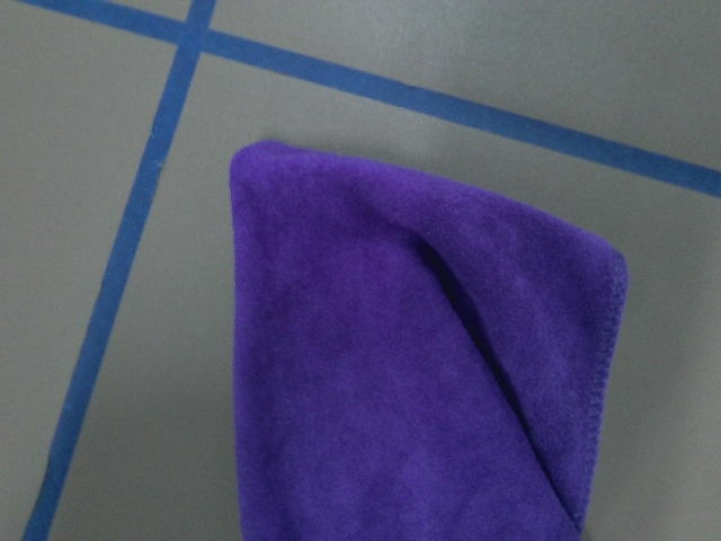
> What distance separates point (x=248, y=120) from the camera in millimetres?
209
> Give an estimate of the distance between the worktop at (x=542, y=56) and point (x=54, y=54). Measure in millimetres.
198
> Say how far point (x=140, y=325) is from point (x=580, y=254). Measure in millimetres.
170
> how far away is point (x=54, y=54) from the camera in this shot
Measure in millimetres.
213
